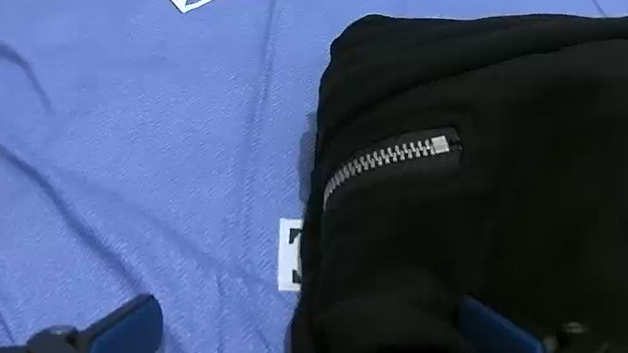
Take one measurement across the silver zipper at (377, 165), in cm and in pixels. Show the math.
True size ≈ 4.9 cm
Edges: (325, 186), (456, 135)
Apparent size = √((456 - 325)² + (186 - 135)²) = 141 px
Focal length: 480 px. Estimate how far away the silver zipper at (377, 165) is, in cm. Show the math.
Depth = focal length · true size / apparent size = 480 · 4.9 / 141 = 16.7 cm
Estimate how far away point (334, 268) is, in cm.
15.0
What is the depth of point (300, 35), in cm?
27.4
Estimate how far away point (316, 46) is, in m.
0.27
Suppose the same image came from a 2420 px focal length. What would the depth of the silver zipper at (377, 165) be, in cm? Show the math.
Depth = focal length · true size / apparent size = 2420 · 4.9 / 141 = 84.1 cm
